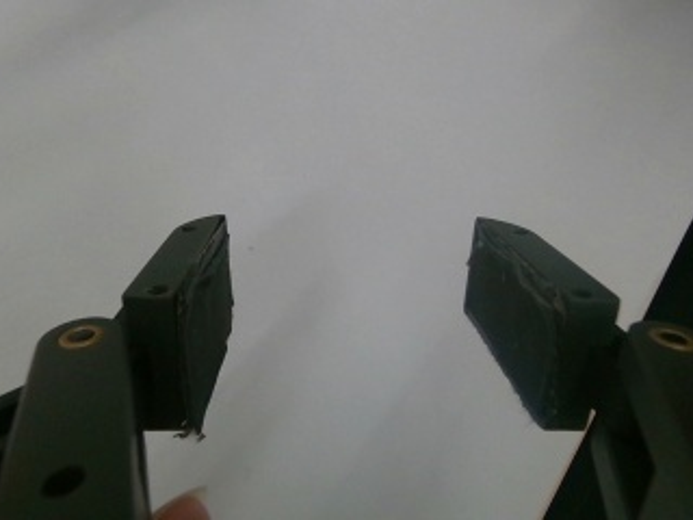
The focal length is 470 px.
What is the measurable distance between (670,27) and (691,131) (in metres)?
0.073

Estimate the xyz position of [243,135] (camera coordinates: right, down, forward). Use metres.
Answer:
(-0.042, -0.050, 0.187)

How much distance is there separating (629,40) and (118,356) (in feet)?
1.012

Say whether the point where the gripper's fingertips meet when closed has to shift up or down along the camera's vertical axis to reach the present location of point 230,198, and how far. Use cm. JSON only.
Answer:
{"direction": "up", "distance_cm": 1.9}

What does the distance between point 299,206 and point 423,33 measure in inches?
4.60

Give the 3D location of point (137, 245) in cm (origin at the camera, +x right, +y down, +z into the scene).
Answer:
(-7.3, -0.5, 16.1)

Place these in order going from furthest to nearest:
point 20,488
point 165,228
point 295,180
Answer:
point 295,180 > point 165,228 > point 20,488

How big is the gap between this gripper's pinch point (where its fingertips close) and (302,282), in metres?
0.067

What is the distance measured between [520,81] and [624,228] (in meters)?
0.086

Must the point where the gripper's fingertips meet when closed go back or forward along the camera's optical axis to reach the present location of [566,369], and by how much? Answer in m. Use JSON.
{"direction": "back", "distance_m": 0.027}

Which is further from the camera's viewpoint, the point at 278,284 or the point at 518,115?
the point at 518,115

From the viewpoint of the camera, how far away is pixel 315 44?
0.213m

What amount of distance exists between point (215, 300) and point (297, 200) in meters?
0.097

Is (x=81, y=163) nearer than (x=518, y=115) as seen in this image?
Yes

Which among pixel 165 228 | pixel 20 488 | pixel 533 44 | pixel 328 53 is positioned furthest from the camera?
pixel 533 44

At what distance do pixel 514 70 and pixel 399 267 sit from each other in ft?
0.419

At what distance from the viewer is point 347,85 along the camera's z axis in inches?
8.22

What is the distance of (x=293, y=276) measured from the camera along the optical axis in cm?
17.2

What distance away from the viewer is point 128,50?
0.187 metres

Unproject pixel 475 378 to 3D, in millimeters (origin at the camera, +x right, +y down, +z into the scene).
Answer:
(47, 44, 176)

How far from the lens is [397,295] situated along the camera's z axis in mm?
179

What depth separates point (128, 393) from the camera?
0.201 ft

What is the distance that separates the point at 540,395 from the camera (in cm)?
8.5

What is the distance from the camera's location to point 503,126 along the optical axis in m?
0.223

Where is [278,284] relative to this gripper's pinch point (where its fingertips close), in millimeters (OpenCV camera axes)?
(-24, 14, 61)

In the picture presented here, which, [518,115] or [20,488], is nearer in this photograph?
[20,488]

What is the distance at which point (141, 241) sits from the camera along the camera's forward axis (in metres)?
0.162
